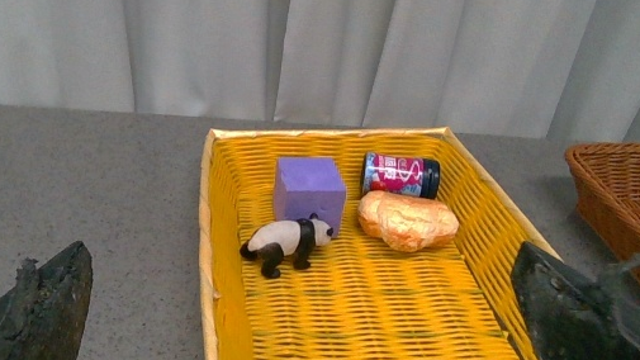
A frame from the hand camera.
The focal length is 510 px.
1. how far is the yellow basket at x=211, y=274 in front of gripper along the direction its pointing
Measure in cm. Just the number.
20.8
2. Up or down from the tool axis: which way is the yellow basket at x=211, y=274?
down
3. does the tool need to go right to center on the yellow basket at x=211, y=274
No.
